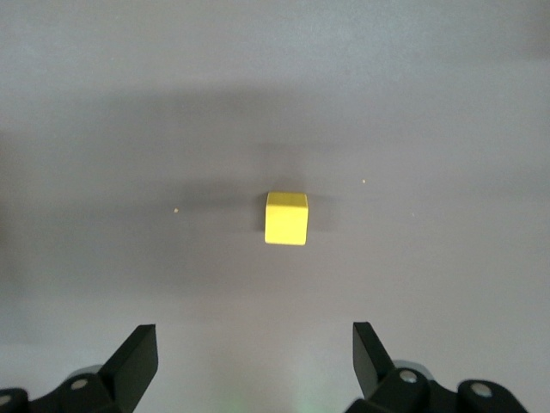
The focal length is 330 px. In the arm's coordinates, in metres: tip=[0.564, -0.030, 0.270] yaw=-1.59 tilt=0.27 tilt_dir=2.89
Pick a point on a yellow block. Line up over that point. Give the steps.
Yellow block: pixel (287, 206)
Where the gripper would land: (279, 173)
Offset right in the image ≈ 0.011 m
Offset up in the image ≈ -0.027 m
Image right, in the arm's axes = (cos(yaw), sin(yaw)) = (cos(-1.59), sin(-1.59)) = (-0.019, -1.000)
Image up, in the arm's axes = (-sin(yaw), cos(yaw)) = (1.000, -0.019)
Move = offset right * image right + offset up * image up = 0.011 * (-0.019, -1.000) + (-0.027) * (1.000, -0.019) = (-0.027, -0.010) m
Goal = tip + move = (0.564, -0.030) + (-0.027, -0.010) = (0.537, -0.040) m
Length of the move = sqrt((-0.027)^2 + (-0.010)^2) = 0.029 m
Lined up before the move (within 0.02 m)? 0.029 >= 0.02, so no
